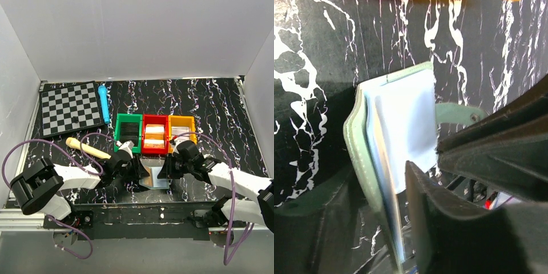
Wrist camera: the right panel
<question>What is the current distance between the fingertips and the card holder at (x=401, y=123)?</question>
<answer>0.043 meters</answer>
